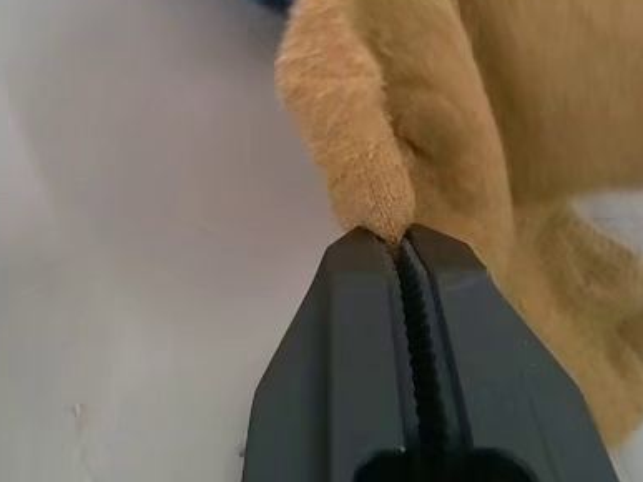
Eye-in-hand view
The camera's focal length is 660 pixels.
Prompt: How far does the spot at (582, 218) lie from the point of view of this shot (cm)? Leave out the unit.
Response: 23.1

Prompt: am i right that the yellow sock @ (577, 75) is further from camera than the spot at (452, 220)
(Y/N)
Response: Y

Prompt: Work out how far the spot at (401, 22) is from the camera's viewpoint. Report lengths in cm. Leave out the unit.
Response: 10.9

